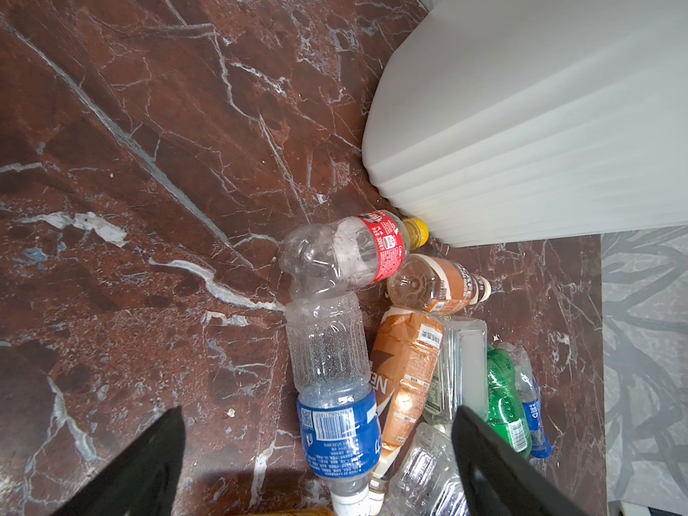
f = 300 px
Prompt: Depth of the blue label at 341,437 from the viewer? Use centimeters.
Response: 21.3

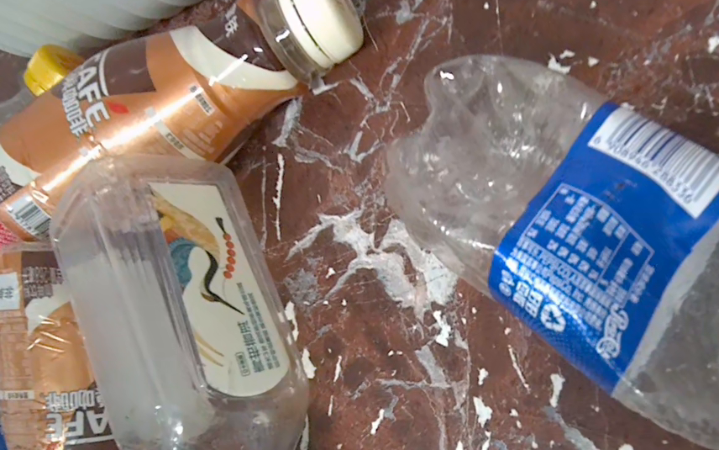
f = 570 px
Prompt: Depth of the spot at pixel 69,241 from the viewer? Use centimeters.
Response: 22.7

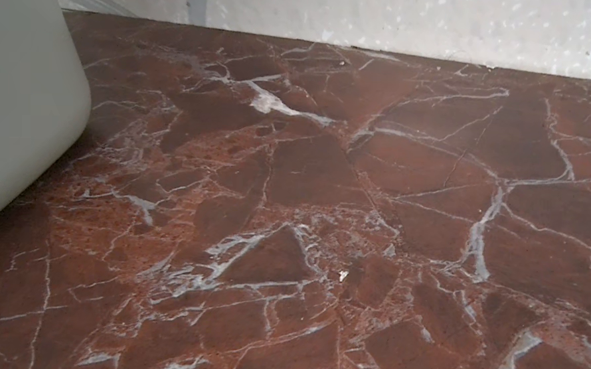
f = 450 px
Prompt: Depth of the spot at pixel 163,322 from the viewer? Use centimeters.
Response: 21.7

